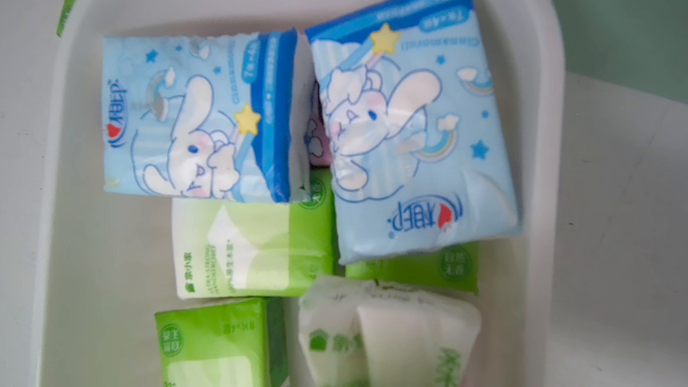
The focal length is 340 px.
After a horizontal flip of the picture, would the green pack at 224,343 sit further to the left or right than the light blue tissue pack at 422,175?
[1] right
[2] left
[1]
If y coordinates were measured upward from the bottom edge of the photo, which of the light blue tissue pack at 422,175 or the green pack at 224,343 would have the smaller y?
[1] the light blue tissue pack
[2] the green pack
[2]
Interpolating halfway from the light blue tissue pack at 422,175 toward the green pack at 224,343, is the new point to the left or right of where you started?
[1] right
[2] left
[2]
